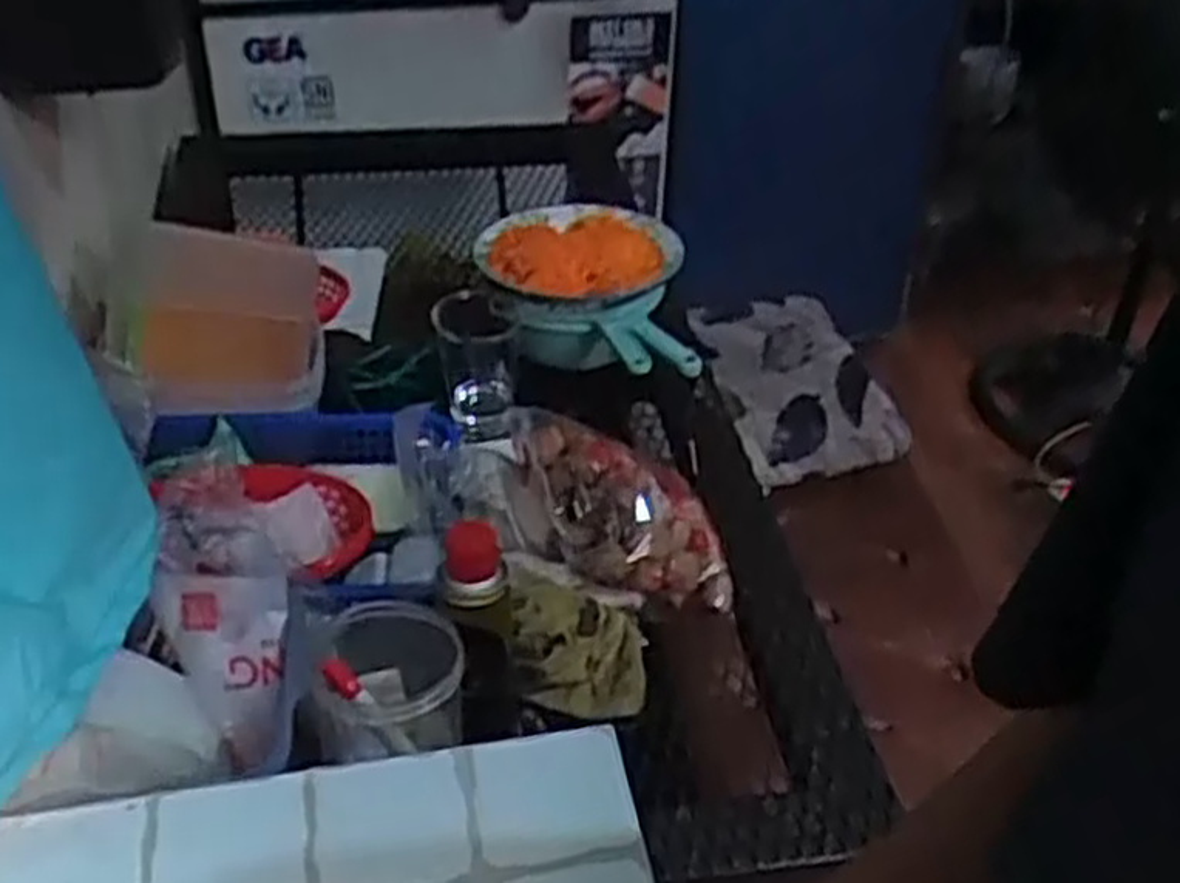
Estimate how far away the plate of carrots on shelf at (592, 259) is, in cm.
130.3
